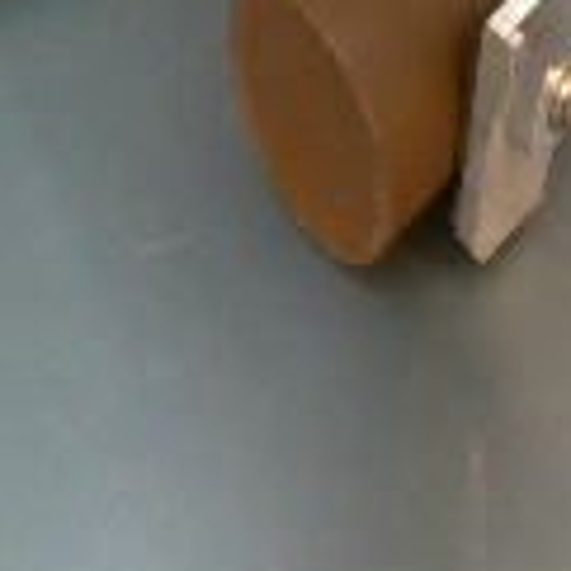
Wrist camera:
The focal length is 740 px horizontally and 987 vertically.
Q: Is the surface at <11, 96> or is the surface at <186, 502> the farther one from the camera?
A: The surface at <11, 96>.
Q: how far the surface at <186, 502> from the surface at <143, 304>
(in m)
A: About 0.031 meters, straight-line.
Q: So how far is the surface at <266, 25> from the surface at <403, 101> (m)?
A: Just about 0.024 meters.
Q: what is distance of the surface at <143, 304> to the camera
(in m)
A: Approximately 0.139 meters.
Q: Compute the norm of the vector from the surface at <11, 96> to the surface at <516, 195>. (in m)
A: Approximately 0.107 meters.
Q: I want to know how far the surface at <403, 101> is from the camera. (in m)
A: 0.111 meters or so.
